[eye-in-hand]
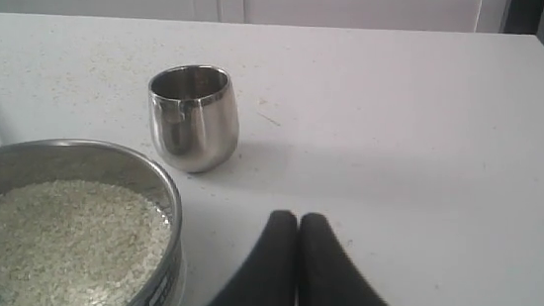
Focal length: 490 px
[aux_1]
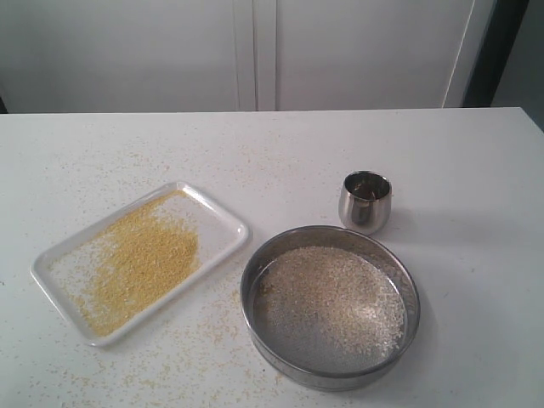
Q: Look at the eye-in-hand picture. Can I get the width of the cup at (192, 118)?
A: about 7.1 cm
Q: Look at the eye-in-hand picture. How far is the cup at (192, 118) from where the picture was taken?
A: about 38.4 cm
